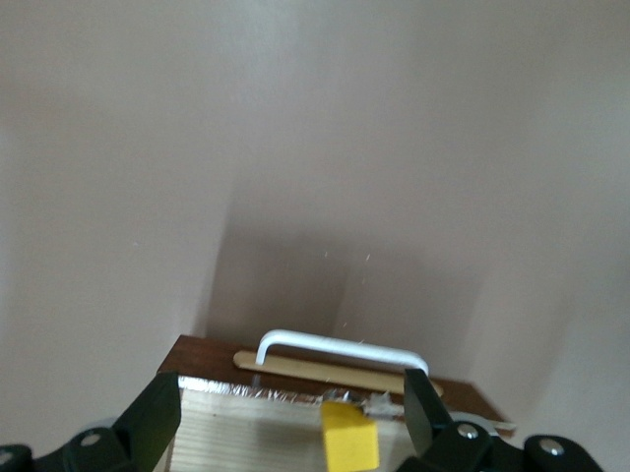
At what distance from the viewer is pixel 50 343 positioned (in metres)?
0.48

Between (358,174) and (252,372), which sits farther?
(358,174)

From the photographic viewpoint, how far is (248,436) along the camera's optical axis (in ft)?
1.31

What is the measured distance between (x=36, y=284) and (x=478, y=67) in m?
0.60

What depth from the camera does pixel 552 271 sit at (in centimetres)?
52.6

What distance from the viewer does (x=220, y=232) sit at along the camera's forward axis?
0.47 metres

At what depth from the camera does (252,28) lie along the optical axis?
0.43m

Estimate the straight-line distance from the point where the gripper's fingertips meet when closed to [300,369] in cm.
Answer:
20.5

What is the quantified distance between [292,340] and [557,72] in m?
0.45

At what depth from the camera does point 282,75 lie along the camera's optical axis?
44.1cm

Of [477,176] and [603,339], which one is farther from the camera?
[603,339]

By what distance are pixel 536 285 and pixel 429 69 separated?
0.33 metres

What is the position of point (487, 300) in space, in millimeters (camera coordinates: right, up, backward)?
(236, -87, -526)

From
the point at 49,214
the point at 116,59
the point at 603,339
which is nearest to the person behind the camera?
the point at 116,59

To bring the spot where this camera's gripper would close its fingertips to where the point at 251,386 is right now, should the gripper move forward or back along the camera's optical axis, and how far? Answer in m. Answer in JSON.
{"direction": "forward", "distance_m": 0.157}

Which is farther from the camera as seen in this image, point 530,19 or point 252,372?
point 530,19

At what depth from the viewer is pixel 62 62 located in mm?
417

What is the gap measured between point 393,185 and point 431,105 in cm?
10.6

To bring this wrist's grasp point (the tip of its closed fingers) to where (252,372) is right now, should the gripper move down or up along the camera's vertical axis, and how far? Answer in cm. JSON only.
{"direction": "down", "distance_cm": 6.2}

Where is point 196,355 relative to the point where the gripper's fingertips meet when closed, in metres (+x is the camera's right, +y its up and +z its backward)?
(-0.101, -0.049, -0.186)

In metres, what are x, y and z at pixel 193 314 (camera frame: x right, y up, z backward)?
(-0.160, -0.099, -0.492)

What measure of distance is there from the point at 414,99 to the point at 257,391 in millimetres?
369

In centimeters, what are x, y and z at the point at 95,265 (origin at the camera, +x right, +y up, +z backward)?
(-27.3, -3.5, -46.7)

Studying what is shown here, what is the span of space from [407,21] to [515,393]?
0.54m

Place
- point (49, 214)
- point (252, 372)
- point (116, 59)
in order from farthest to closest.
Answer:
1. point (49, 214)
2. point (116, 59)
3. point (252, 372)

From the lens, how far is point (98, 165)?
0.44 m

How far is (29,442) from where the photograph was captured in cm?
50.8
